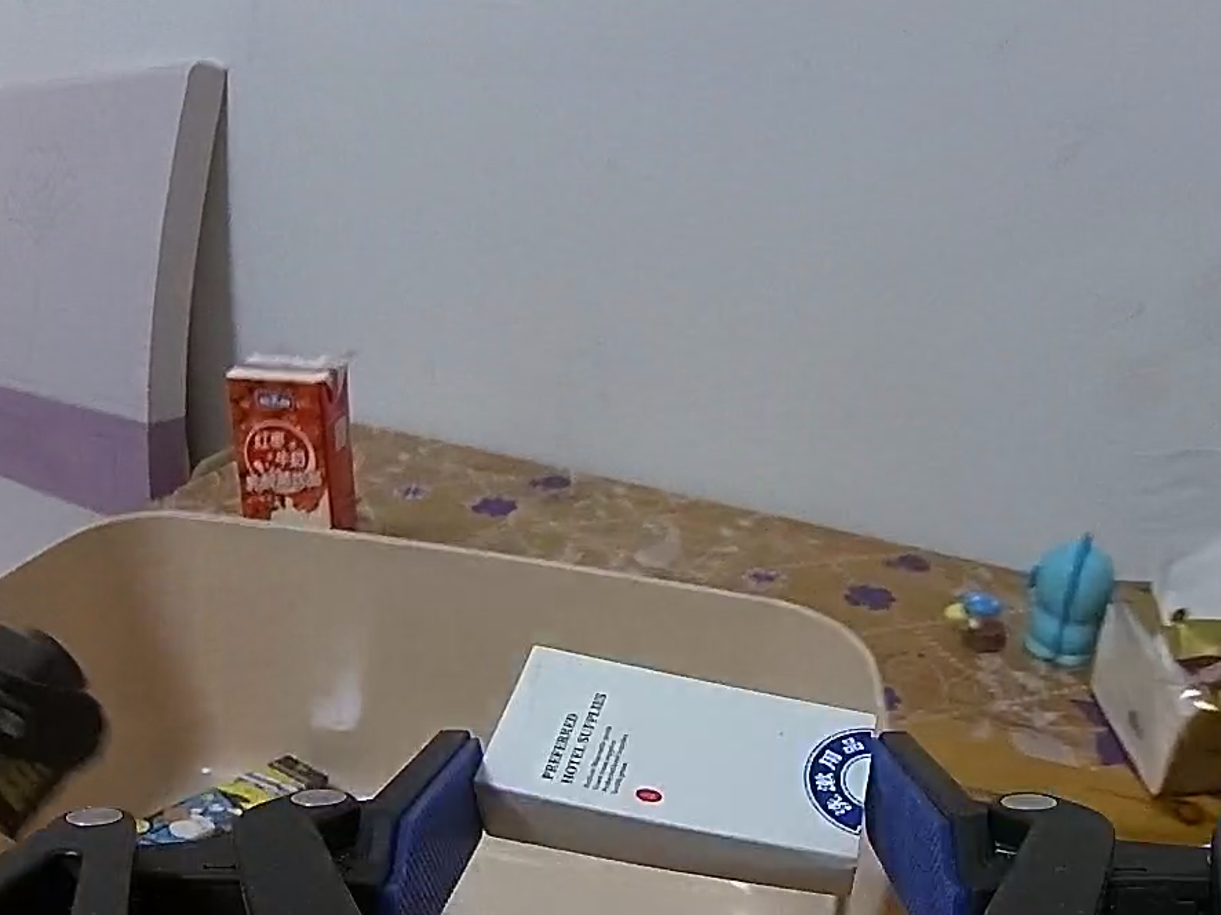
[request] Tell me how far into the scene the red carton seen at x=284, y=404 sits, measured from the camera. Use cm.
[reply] 49
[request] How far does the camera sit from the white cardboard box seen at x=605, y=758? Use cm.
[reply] 13
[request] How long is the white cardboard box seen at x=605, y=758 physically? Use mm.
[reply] 50
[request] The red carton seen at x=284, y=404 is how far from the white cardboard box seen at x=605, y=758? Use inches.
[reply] 16
